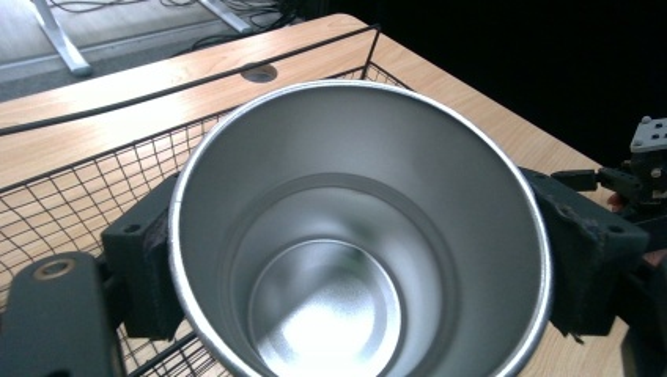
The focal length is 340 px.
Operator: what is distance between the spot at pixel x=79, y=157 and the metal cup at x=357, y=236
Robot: Straight line: 32.7 cm.
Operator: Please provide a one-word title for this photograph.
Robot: Grasp
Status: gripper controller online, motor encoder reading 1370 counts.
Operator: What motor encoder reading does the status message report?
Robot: The status message reports a motor encoder reading of 1370 counts.
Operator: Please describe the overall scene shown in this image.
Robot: A shiny metal cup is held between two dark gripper fingers, with its open top facing the camera so that its empty interior is visible. Behind it are a black wire basket and a light wood-coloured tabletop. Cables and pale metal legs can be seen near the upper left, while the upper right is very dark.
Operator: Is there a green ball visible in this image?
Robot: No, there is no green ball visible in this image.
